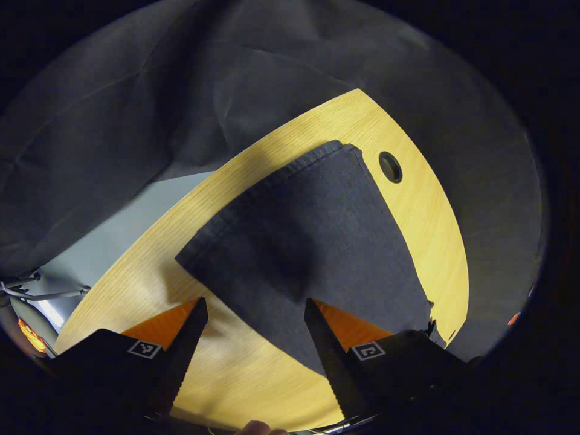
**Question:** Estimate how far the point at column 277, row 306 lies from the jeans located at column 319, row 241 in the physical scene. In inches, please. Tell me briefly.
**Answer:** About 3.3 inches, straight-line.

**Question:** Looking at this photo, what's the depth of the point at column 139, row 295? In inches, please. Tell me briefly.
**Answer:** Maybe 4.7 inches.

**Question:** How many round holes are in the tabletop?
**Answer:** One

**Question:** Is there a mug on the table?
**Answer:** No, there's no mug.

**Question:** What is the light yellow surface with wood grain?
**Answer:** It is a wooden tabletop.

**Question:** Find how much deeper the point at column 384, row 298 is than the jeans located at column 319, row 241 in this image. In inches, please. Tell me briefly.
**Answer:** Around 1.4 inches deeper.

